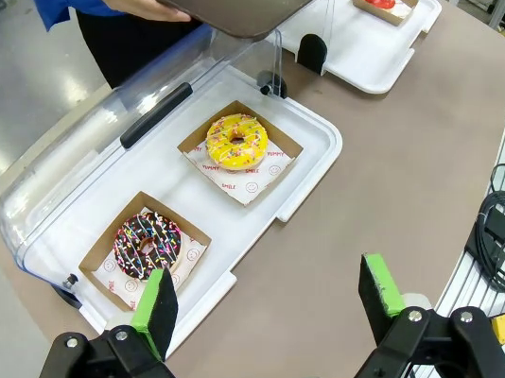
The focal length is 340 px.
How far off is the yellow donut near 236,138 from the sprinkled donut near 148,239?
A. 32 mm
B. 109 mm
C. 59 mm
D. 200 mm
D
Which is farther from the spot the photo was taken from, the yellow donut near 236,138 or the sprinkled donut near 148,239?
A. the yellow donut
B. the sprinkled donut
A
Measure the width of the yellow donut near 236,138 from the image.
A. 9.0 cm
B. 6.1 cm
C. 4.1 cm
A
